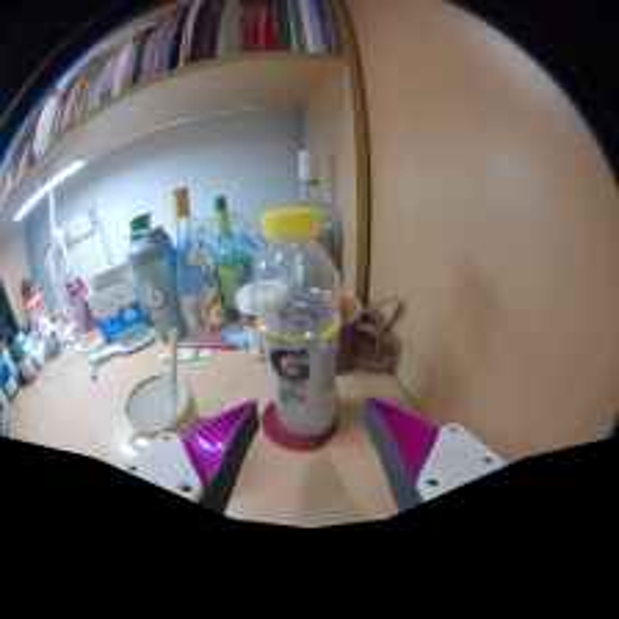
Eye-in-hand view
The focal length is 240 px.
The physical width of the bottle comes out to 2.5in.
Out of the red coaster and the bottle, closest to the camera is the bottle.
